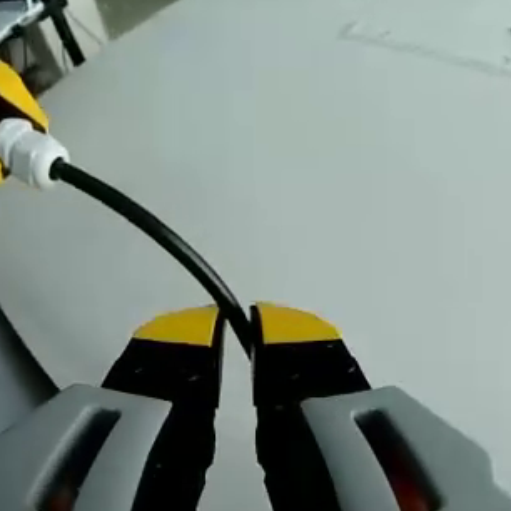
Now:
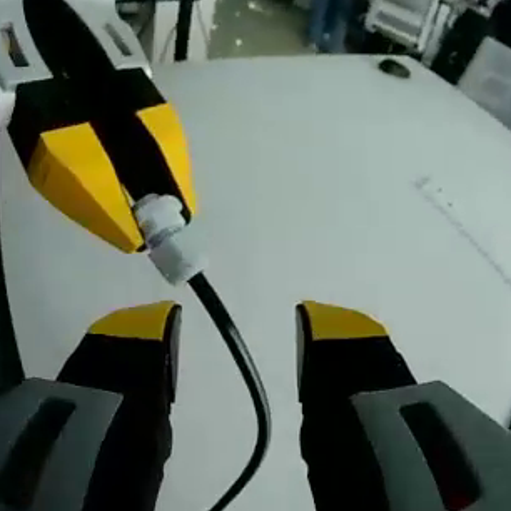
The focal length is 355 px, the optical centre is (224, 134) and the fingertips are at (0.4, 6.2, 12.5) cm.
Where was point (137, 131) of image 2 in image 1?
out of view
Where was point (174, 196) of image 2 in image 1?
[18, 117]
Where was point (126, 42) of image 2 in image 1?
out of view
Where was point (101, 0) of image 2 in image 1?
out of view
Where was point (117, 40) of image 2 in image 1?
out of view
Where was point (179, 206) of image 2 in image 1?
[27, 124]
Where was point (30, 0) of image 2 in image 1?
out of view
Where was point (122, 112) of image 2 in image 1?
out of view
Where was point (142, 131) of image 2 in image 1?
out of view
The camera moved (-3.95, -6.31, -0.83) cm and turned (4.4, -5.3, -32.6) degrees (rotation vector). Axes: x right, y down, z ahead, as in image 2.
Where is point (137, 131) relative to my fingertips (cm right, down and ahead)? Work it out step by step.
Match in image 1: out of view, so can't triangulate
Depth by eye ≈ 14.3 cm
Right of the camera = (x − centre x) × depth ÷ focal length = (137 − 224) × 14.3 ÷ 355 = -3.5 cm
Down from the camera = (y − centre y) × depth ÷ focal length = (131 − 134) × 14.3 ÷ 355 = -0.1 cm
Offset = (right, down, depth) − fingertips = (-3.5, -0.1, 14.3) − (0.4, 6.2, 12.5) = (-3.9, -6.3, 1.8) cm
Between the fingers? no
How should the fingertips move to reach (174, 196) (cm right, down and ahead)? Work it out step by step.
Match in image 1: (18, 117)
Lens distortion: too large to triangulate
Depth by eye ≈ 13.3 cm
Right of the camera = (x − centre x) × depth ÷ focal length = (174 − 224) × 13.3 ÷ 355 = -1.9 cm
Down from the camera = (y − centre y) × depth ÷ focal length = (196 − 134) × 13.3 ÷ 355 = 2.3 cm
Offset = (right, down, depth) − fingertips = (-1.9, 2.3, 13.3) − (0.4, 6.2, 12.5) = (-2.3, -3.9, 0.8) cm
Between the fingers? no
